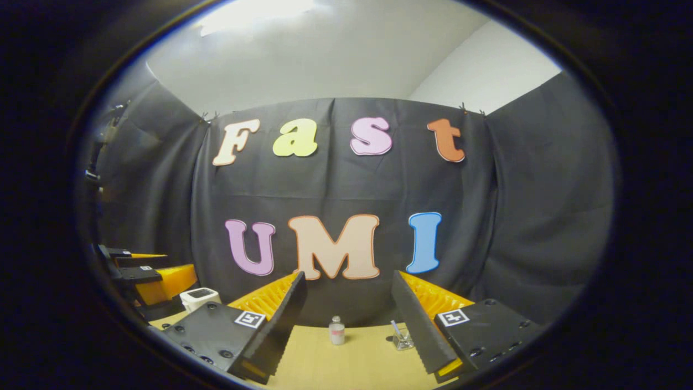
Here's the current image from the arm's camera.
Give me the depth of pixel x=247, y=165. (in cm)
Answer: about 77.3cm
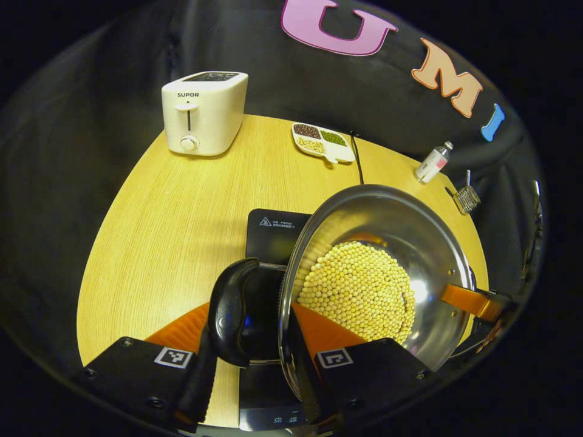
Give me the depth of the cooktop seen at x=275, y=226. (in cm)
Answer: about 22.2cm
